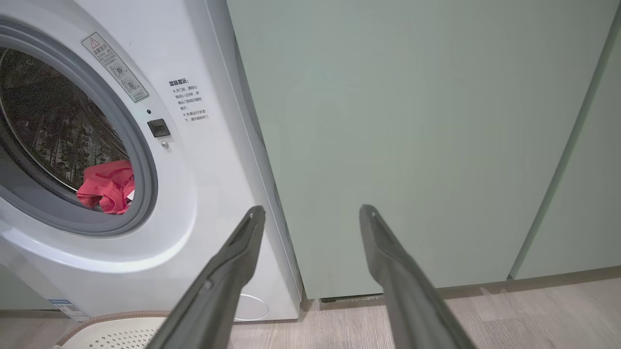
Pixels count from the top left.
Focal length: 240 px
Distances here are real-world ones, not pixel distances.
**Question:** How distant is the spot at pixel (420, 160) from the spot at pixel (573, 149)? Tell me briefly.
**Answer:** About 23 cm.

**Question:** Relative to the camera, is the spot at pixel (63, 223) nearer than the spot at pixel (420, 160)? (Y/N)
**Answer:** N

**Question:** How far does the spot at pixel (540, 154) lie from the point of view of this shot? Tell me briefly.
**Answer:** Looks like 34 cm.

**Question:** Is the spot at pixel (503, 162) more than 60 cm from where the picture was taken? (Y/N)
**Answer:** N

